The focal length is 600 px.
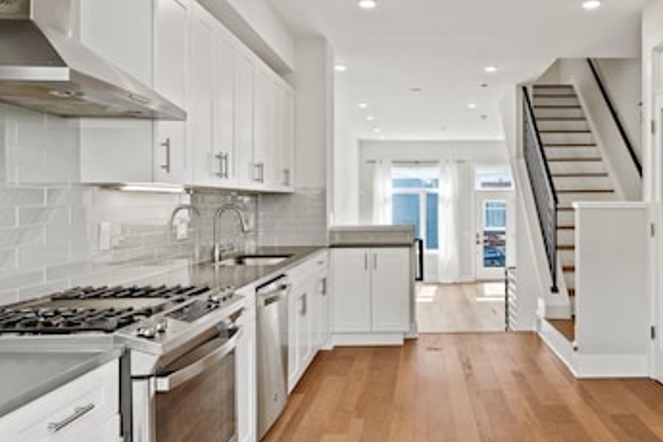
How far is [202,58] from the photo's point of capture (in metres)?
3.38

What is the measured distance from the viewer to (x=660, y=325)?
412 cm

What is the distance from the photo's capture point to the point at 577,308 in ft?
14.4

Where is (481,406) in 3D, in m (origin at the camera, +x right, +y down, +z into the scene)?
(0.99, 1.21, 3.90)

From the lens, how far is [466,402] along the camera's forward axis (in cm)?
400

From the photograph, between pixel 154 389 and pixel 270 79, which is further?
pixel 270 79

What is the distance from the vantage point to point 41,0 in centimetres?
208

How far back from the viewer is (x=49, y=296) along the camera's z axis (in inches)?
103

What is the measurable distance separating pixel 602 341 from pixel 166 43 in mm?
3604

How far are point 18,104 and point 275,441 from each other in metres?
2.14

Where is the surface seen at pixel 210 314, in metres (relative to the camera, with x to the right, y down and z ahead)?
(-0.45, 0.36, 2.49)

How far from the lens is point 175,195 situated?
153 inches

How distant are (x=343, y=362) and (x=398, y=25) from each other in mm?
2835

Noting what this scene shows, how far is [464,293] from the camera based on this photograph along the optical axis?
10.3m

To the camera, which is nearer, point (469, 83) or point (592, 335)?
point (592, 335)

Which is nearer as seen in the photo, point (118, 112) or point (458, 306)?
point (118, 112)

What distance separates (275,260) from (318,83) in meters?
1.79

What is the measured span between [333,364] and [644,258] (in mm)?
2626

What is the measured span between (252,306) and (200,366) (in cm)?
99

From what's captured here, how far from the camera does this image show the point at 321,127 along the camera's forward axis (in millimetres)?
5531

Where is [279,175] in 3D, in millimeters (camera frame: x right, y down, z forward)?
(-389, -371, 4977)

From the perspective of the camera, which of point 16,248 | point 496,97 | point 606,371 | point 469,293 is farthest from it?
point 469,293

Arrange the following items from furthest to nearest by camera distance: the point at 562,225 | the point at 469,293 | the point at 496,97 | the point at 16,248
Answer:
the point at 469,293 > the point at 496,97 > the point at 562,225 > the point at 16,248
